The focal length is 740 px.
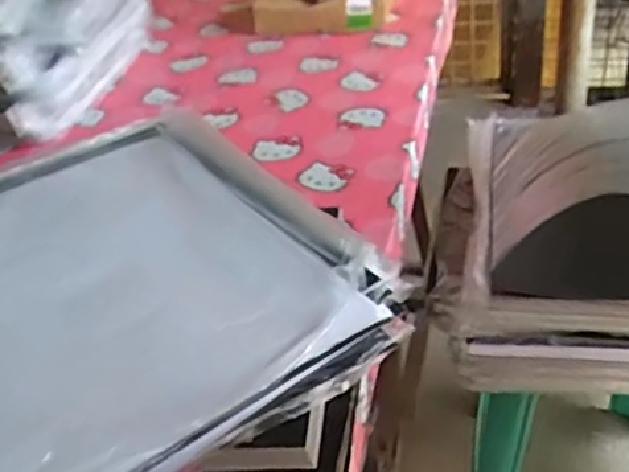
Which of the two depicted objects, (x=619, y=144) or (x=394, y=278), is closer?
(x=394, y=278)

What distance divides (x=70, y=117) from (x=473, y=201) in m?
0.74

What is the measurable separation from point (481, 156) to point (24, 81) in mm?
809

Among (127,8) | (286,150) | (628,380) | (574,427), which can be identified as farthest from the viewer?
(574,427)

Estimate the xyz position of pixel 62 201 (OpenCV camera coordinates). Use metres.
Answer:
(-0.305, -0.041, 0.915)

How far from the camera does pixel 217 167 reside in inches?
36.52

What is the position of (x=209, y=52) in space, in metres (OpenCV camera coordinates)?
(-0.224, -0.393, 1.607)

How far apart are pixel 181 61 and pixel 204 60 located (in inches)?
1.87

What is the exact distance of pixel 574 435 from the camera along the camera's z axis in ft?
5.81

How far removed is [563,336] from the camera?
109.6cm

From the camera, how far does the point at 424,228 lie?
197.9cm

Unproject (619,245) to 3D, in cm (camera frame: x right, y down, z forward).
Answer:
(43.2, 1.3, 103.8)

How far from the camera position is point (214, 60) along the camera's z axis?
1.55 meters

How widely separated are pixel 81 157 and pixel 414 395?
1.04 metres

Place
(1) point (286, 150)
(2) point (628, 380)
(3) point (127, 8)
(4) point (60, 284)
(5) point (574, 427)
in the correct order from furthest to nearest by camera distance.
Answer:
(5) point (574, 427) → (3) point (127, 8) → (1) point (286, 150) → (2) point (628, 380) → (4) point (60, 284)

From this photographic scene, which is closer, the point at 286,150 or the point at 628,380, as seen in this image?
the point at 628,380

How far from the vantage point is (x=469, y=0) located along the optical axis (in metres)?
2.00

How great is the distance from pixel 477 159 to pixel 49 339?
0.90m

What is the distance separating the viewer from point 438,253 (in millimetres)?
1197

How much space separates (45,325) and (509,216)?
80.1cm

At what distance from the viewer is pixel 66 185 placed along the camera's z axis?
3.103 ft

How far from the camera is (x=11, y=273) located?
2.707ft
